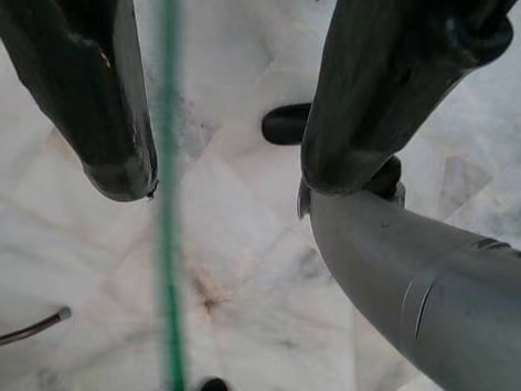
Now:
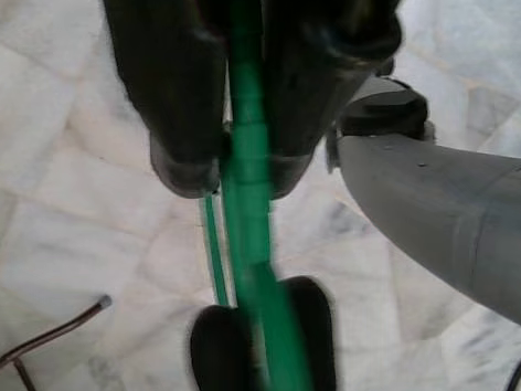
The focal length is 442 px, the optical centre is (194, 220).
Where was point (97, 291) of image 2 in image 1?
[58, 301]
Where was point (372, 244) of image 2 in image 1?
[337, 293]
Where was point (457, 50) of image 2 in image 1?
[440, 119]
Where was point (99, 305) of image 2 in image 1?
[58, 316]
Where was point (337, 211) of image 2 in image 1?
[307, 256]
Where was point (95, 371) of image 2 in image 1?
[43, 383]
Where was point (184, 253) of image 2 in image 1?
[152, 276]
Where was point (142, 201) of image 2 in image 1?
[118, 218]
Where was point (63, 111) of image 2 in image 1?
hidden
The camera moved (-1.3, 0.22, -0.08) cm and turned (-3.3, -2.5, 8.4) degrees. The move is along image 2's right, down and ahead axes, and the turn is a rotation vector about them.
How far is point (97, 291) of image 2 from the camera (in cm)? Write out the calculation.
Match in image 1: (58, 301)
Lens distortion: small
Corrected for the turn = (58, 301) rotated by (3.3, 2.5, -8.4) degrees = (91, 291)
Shift in x = 91 − 97 = -6 px, too small to triangulate
Depth ≈ 98.4 cm
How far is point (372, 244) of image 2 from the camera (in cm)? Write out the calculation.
Match in image 1: (337, 293)
Lens distortion: small
Corrected for the turn = (337, 293) rotated by (3.3, 2.5, -8.4) degrees = (365, 245)
Shift in x = 365 − 372 = -7 px, too small to triangulate
Depth ≈ 91.9 cm
